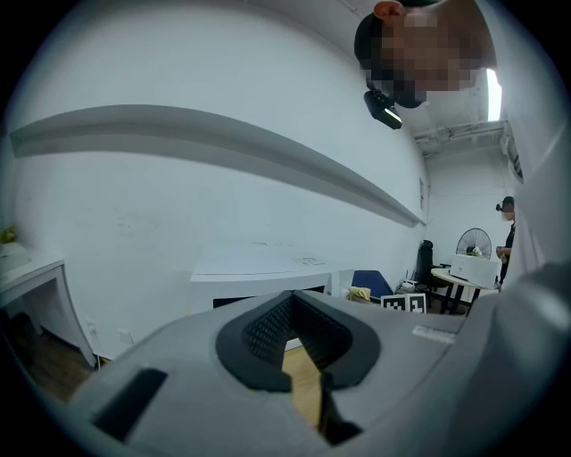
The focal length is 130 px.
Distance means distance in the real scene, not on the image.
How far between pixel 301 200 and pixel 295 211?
7.4cm

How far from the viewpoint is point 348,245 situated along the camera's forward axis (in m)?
1.014

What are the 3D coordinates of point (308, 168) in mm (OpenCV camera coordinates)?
(122, -362, 789)

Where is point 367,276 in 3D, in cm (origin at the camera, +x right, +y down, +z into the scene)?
(59.1, 37.5, 89.6)

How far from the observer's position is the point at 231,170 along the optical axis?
0.586 metres

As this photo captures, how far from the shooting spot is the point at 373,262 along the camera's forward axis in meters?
1.242

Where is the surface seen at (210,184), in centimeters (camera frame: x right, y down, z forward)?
(-35.7, -19.3, 54.7)

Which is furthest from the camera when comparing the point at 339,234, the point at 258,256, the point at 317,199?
the point at 339,234

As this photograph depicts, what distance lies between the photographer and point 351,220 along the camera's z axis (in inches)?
39.80

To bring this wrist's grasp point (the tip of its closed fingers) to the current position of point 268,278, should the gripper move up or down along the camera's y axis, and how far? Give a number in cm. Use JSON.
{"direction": "down", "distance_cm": 5.1}

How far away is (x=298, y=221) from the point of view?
2.557 feet

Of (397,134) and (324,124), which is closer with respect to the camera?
(324,124)

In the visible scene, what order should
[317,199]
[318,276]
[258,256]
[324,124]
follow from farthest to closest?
1. [317,199]
2. [324,124]
3. [258,256]
4. [318,276]

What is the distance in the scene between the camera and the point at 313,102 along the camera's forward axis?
0.583 metres

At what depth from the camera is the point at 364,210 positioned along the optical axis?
3.604 feet

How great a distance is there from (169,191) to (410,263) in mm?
3428

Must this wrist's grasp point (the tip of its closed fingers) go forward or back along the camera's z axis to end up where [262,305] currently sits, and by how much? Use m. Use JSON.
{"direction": "back", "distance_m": 0.026}

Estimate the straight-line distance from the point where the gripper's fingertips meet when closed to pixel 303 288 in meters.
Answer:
0.216

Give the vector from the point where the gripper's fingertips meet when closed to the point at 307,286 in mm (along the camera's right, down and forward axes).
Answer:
(37, 90, 195)

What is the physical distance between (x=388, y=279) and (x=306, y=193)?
1720 millimetres

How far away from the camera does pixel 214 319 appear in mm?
62

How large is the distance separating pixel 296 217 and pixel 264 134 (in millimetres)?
460

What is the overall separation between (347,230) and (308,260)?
0.693 m

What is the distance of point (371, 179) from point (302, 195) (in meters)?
0.540

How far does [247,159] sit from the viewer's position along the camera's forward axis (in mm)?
617

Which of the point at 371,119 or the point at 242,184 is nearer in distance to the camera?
the point at 242,184
